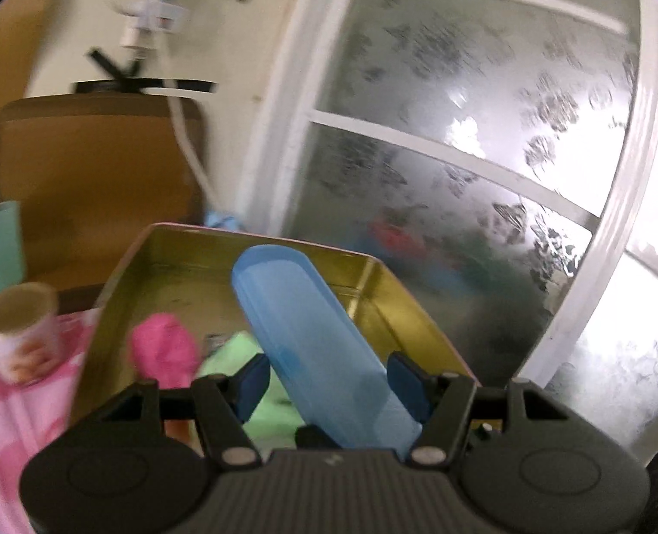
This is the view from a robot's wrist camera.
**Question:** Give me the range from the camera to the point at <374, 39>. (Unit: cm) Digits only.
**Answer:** 42

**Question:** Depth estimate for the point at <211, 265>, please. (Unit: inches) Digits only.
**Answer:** 15

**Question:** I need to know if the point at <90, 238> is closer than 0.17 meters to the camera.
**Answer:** no

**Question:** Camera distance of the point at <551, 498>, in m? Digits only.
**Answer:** 0.04

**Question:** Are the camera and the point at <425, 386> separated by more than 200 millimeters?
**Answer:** no

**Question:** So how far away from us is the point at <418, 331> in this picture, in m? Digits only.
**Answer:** 0.34

